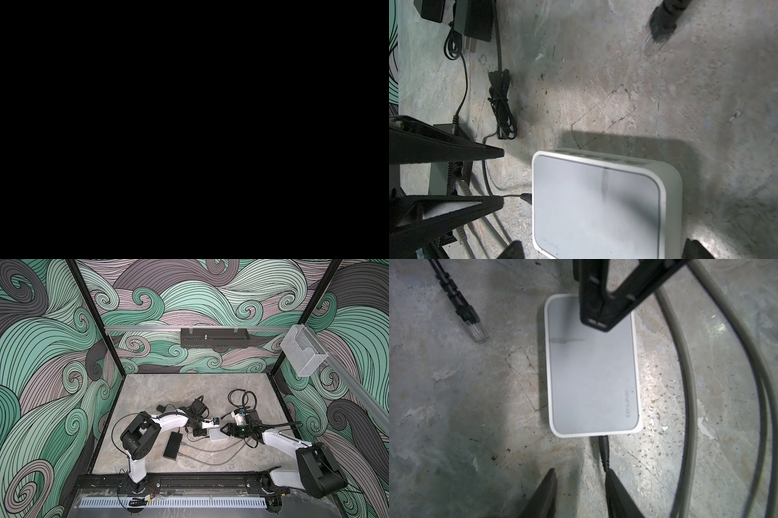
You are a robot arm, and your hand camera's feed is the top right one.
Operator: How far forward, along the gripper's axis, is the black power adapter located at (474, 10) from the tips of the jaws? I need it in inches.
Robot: 7.1
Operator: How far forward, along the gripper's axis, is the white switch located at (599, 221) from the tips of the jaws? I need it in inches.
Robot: 1.0
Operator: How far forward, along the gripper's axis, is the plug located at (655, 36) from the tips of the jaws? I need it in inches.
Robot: 2.0
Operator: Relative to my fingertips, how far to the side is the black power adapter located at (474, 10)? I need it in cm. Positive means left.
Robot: 12.4
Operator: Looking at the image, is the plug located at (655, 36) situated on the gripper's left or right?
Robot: right
